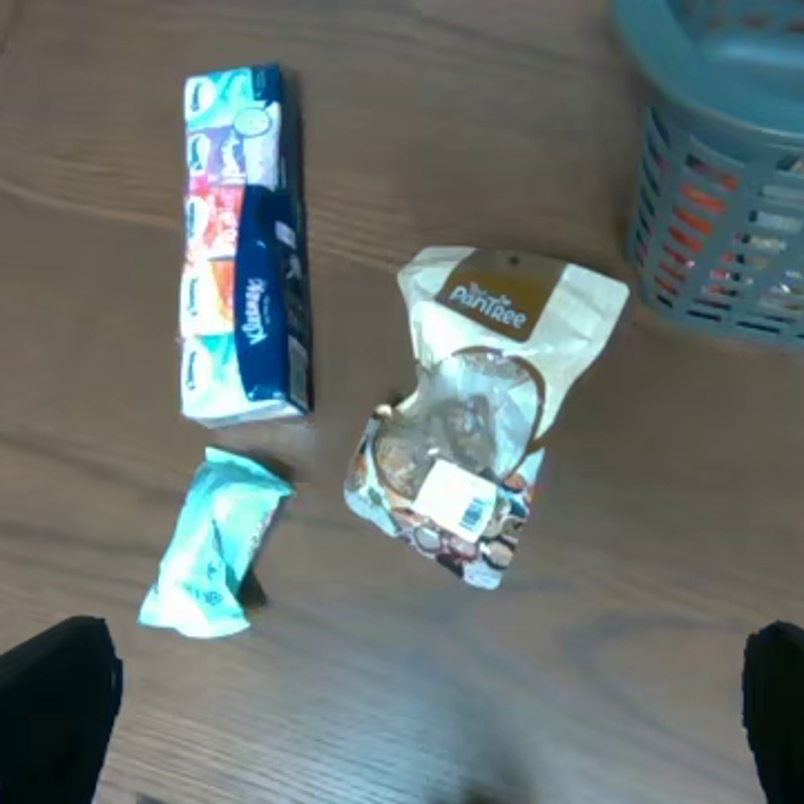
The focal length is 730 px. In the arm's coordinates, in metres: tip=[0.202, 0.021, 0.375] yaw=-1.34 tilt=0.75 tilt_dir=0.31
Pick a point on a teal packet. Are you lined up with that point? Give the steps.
Teal packet: at (235, 492)
Where the gripper would land if lowered vertically: (471, 631)
Offset right in the picture: about -0.147 m
Offset up in the picture: about 0.083 m
Picture right, in the arm's axes = (cos(yaw), sin(yaw)) = (cos(-1.34), sin(-1.34)) = (0.229, -0.973)
Picture up, in the arm's axes = (-sin(yaw), cos(yaw)) = (0.973, 0.229)
Move = offset right * picture right + offset up * picture up = -0.147 * (0.229, -0.973) + 0.083 * (0.973, 0.229) = (0.047, 0.162) m
Target = tip + move = (0.202, 0.021) + (0.047, 0.162) = (0.249, 0.183) m
Length of the move = sqrt(0.047^2 + 0.162^2) = 0.169 m
Lined up (within 0.02 m)? 0.169 >= 0.02, so no
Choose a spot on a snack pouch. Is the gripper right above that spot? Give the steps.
Snack pouch: at (514, 313)
Where the gripper would land if lowered vertically: (471, 631)
Offset right in the picture: about 0.031 m
Offset up in the picture: about 0.197 m
Picture right, in the arm's axes = (cos(yaw), sin(yaw)) = (cos(-1.34), sin(-1.34)) = (0.229, -0.973)
Picture up, in the arm's axes = (-sin(yaw), cos(yaw)) = (0.973, 0.229)
Move = offset right * picture right + offset up * picture up = 0.031 * (0.229, -0.973) + 0.197 * (0.973, 0.229) = (0.199, 0.015) m
Target = tip + move = (0.202, 0.021) + (0.199, 0.015) = (0.401, 0.036) m
Length of the move = sqrt(0.199^2 + 0.015^2) = 0.200 m
Lined up (within 0.02 m)? 0.200 >= 0.02, so no
